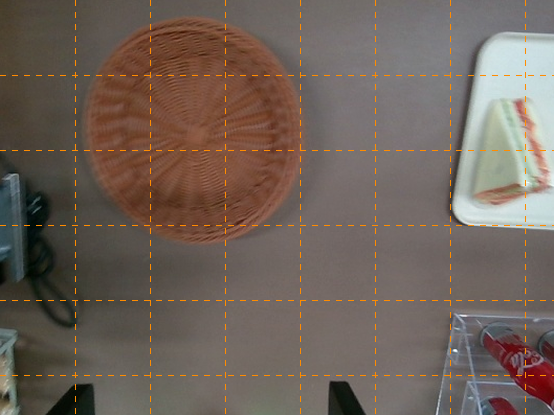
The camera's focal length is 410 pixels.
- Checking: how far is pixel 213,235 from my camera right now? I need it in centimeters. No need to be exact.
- About 57 cm.
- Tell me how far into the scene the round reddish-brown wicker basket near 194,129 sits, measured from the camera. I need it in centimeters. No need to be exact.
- About 59 cm.
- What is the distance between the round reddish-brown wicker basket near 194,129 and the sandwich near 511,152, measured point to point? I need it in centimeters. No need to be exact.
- About 43 cm.
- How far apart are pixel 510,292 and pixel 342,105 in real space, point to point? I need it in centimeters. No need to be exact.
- About 40 cm.
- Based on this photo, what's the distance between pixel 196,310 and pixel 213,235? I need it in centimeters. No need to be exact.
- About 16 cm.
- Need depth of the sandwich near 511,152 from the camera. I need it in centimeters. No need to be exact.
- About 54 cm.
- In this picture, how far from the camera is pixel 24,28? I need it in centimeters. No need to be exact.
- About 57 cm.
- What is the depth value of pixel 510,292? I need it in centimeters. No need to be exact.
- About 64 cm.
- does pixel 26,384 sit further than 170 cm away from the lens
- No.
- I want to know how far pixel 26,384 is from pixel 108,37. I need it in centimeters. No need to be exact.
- About 61 cm.
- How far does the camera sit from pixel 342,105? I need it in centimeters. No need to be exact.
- About 59 cm.
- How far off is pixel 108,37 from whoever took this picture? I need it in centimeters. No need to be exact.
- About 57 cm.
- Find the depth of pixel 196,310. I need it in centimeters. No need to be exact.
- About 66 cm.
